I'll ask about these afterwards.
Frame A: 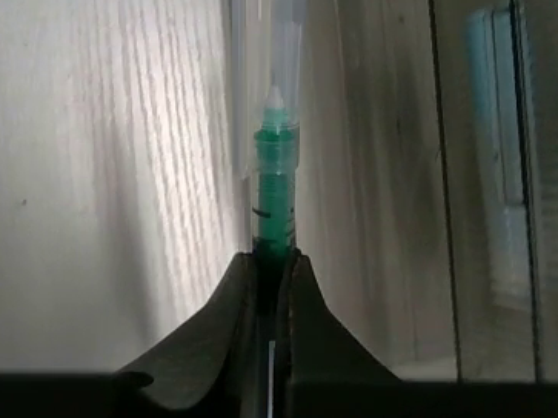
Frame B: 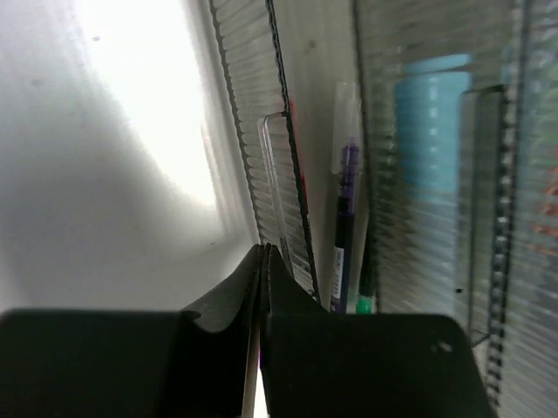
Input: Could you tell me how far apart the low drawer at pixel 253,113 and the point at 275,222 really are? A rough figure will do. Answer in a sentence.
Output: Going straight from the low drawer at pixel 253,113 to the point at 275,222 covers 2 in.
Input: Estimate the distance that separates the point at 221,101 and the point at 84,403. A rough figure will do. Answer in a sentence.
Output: Going straight from the point at 221,101 to the point at 84,403 covers 6 in.
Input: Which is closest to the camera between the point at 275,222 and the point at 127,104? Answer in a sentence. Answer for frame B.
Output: Of the point at 275,222 and the point at 127,104, the camera is closer to the point at 127,104.
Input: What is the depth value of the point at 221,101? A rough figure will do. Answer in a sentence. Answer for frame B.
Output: From where the picture was taken, the point at 221,101 is about 6 in away.
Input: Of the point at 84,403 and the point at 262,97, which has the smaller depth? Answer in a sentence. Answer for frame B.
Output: Between the point at 84,403 and the point at 262,97, the lens is nearest to the point at 84,403.
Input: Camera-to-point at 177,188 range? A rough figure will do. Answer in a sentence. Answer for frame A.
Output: The point at 177,188 sits 11 in from the camera.
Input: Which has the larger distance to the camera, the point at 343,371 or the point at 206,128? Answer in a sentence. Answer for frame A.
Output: Measured from the camera, the farther of the point at 343,371 and the point at 206,128 is the point at 206,128.
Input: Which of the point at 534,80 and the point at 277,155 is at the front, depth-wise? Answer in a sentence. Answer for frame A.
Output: Of the point at 534,80 and the point at 277,155, the camera is closer to the point at 277,155.
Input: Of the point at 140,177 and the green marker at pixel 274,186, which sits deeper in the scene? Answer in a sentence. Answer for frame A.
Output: Measured from the camera, the farther of the point at 140,177 and the green marker at pixel 274,186 is the point at 140,177.
